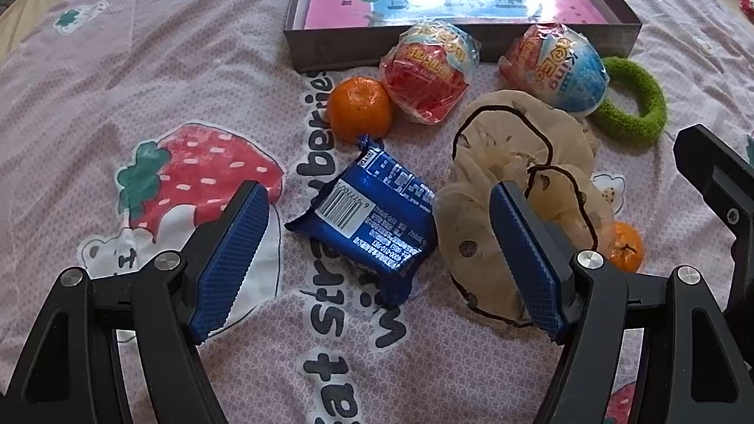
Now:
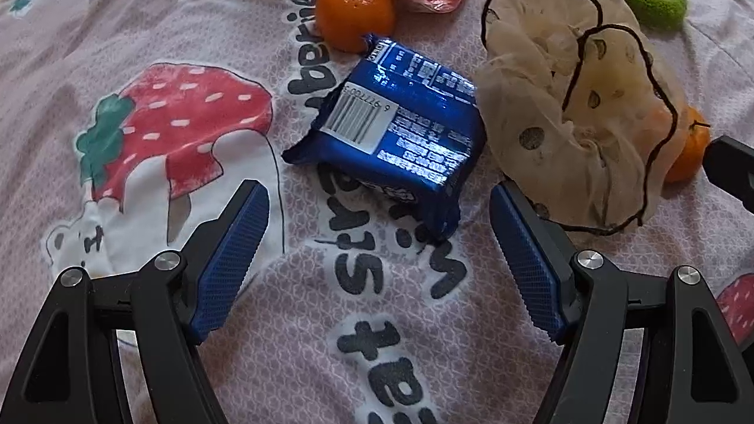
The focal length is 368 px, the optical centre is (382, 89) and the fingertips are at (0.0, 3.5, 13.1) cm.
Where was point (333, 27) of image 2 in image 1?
[338, 123]
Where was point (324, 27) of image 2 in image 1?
[332, 120]
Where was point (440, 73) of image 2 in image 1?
[412, 183]
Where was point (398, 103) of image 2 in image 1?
[375, 202]
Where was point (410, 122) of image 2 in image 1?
[382, 219]
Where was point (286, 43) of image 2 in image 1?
[300, 127]
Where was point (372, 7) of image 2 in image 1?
[372, 112]
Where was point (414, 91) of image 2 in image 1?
[389, 196]
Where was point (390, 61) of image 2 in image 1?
[376, 167]
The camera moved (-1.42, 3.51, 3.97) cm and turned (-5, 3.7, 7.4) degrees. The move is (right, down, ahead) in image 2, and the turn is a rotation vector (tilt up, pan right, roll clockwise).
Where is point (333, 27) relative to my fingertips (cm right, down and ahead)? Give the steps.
Same point in image 1: (338, 123)
Lens distortion: small
Corrected for the turn = (338, 123) rotated by (5, -3.7, -7.4) degrees = (317, 98)
Disparity in y = 98 - 27 = 71 px
Pixels from centre = 98 - 89 = 9 px
Depth = (focal length * move down - pixels from centre * move ahead) / disparity = (368 * 3.51 - 9 * 3.97) / 71 = (1291.68 - 35.73) / 71 = 1255.95 / 71 = 17.7 cm
Right of the camera = (x - centre x) * depth / focal length = (333 - 382) * 17.7 / 368 = -2.4 cm
Down from the camera = (y - centre y) * depth / focal length = (27 - 89) * 17.7 / 368 = -3.0 cm
From the fingertips = (right, down, depth) - fingertips = (-2.4, -3.0, 17.7) - (0.0, 3.5, 13.1) = (-2.4, -6.5, 4.6) cm
Would closing now pinch that exact spot? no
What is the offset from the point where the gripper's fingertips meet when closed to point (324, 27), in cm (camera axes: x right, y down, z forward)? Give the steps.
Same point in image 1: (332, 120)
Lens distortion: small
Corrected for the turn = (332, 120) rotated by (5, -3.7, -7.4) degrees = (310, 96)
Disparity in y = 96 - 27 = 69 px
Pixels from centre = 96 - 89 = 7 px
Depth = (focal length * move down - pixels from centre * move ahead) / disparity = (368 * 3.51 - 7 * 3.97) / 69 = (1291.68 - 27.79) / 69 = 1263.89 / 69 = 18.3 cm
Right of the camera ≈ -3.0 cm
Down from the camera ≈ -3.2 cm
From the fingertips = (right, down, depth) - fingertips = (-3.0, -3.2, 18.3) - (0.0, 3.5, 13.1) = (-3.0, -6.7, 5.2) cm
Would closing now pinch that exact spot? no
